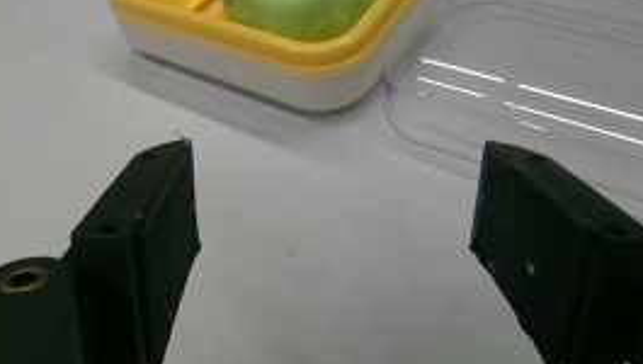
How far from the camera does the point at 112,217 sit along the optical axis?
7.1 centimetres

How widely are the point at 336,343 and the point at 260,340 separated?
22mm

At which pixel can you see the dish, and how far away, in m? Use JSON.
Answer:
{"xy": [178, 20], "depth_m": 0.206}

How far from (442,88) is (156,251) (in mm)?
163

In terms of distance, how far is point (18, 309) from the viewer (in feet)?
0.196

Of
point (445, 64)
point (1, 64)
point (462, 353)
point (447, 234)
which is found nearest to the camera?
point (462, 353)

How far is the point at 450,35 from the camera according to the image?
233 mm

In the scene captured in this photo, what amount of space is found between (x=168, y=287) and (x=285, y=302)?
0.087 m

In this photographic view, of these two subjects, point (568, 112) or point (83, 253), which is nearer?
point (83, 253)

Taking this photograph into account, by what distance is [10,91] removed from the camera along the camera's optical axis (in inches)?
9.59

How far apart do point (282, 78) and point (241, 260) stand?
0.069 m

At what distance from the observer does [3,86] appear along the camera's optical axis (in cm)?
24.7

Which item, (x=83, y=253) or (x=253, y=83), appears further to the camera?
(x=253, y=83)

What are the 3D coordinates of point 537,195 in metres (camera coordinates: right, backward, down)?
(0.033, -0.083, 0.002)

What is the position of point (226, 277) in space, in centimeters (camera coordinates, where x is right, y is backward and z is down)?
(-3.1, -17.2, 3.1)

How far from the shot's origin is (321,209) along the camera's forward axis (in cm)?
18.5

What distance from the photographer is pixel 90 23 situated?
0.273 m

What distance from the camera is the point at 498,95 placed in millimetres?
208
